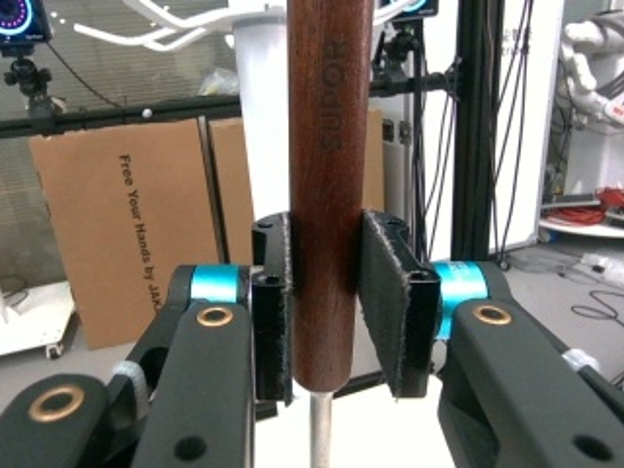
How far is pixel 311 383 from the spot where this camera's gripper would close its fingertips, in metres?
0.045

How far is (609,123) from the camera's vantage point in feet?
7.772

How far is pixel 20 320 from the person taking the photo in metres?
1.973

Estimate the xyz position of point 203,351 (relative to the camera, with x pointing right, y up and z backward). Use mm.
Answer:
(-16, -18, -62)

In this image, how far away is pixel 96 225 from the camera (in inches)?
66.43

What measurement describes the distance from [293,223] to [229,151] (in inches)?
67.98

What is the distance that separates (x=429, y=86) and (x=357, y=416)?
0.924 meters

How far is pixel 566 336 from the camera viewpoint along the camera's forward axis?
175.8 cm

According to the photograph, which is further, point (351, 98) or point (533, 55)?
point (533, 55)

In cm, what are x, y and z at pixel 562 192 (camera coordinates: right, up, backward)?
(156.0, 26.3, -274.5)

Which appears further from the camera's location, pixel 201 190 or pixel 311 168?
pixel 201 190

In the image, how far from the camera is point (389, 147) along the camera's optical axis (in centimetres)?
212.8

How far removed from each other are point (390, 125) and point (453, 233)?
919mm

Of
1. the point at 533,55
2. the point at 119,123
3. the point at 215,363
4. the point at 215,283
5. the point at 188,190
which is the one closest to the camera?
the point at 215,363

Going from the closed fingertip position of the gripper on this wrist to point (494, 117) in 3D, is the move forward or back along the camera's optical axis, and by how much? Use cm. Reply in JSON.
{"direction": "forward", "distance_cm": 109.9}

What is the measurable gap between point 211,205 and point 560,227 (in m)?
1.966

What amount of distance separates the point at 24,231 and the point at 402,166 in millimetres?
2106

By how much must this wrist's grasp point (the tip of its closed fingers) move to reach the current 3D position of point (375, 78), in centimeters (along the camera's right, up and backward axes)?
(16.3, 41.7, -101.3)

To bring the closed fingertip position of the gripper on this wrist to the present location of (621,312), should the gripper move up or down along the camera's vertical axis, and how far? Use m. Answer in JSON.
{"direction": "down", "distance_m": 0.326}

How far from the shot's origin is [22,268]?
2347 millimetres

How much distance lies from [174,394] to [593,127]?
2.953 metres

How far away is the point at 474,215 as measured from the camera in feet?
4.268

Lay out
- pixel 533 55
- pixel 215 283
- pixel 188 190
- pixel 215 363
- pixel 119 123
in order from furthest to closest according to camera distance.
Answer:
pixel 533 55, pixel 188 190, pixel 119 123, pixel 215 283, pixel 215 363

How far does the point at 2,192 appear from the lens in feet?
7.165

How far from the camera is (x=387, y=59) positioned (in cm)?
110.5

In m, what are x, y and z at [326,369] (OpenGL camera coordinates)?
(0.004, -0.042, -0.131)

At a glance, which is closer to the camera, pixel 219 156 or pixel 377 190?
pixel 219 156
